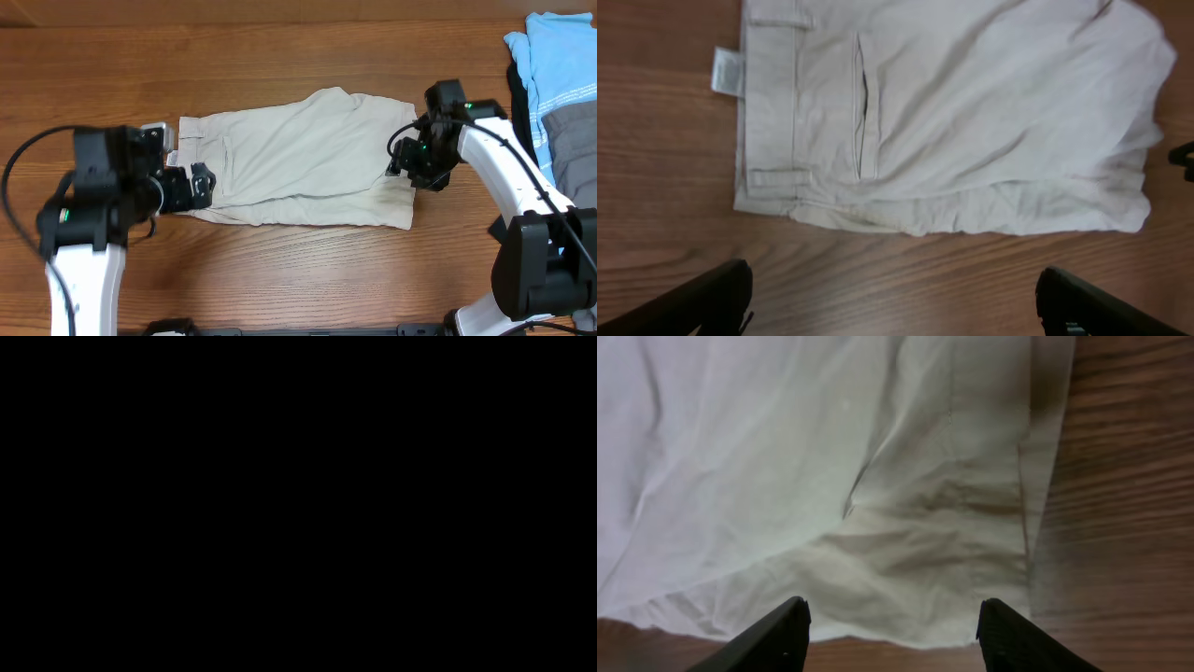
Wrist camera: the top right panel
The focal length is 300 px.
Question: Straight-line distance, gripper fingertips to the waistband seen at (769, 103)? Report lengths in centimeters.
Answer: Around 21 cm, I'd say.

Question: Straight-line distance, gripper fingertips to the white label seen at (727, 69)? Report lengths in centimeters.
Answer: Around 25 cm, I'd say.

